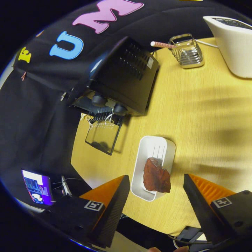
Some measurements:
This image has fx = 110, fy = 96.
Query: Give me the direct distance from the long white dish at [150, 147] to the black toaster oven at [123, 75]. (Unit: mm) Answer in a sentence.
Result: Going straight from the long white dish at [150, 147] to the black toaster oven at [123, 75] covers 219 millimeters.
Query: Give me the direct distance from the point at [241, 73] to the point at [199, 208]. (Unit: mm) Answer in a sentence.
Result: Going straight from the point at [241, 73] to the point at [199, 208] covers 297 millimeters.
Query: Give me the direct distance from the point at [133, 203] to the point at [194, 143]. (Unit: mm) Answer in a sentence.
Result: Going straight from the point at [133, 203] to the point at [194, 143] covers 281 millimeters.
